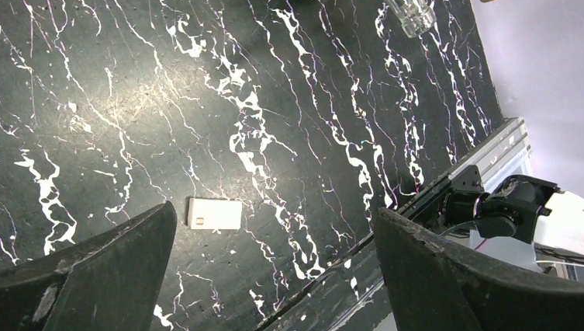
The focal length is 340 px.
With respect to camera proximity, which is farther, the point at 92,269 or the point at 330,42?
the point at 330,42

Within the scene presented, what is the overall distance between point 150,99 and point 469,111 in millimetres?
548

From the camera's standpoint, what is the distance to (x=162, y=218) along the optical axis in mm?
132

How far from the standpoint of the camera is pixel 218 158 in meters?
0.371

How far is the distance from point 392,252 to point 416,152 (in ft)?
1.490

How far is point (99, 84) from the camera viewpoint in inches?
12.16

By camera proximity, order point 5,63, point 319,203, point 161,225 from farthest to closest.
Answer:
point 319,203, point 5,63, point 161,225

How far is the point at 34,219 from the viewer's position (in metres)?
0.282

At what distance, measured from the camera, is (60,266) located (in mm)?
76

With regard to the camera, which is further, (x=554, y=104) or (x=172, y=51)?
(x=554, y=104)

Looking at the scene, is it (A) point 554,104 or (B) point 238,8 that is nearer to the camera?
(B) point 238,8

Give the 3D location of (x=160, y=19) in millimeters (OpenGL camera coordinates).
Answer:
(-135, 150, -338)

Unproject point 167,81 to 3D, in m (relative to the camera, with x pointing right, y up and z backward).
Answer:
(-0.129, 0.086, -0.342)

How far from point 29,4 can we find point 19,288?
0.328 metres

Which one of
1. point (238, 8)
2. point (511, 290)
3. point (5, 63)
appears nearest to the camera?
point (511, 290)

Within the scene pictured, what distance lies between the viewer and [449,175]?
59.0 centimetres

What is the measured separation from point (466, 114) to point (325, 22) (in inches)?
13.05

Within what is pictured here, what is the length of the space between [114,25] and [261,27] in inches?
6.37

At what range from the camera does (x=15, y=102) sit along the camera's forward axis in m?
0.275

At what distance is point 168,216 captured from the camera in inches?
5.50

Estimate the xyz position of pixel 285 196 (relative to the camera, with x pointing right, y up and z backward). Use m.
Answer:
(-0.009, -0.038, -0.416)

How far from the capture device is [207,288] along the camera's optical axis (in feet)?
1.197

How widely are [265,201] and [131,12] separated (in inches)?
9.67
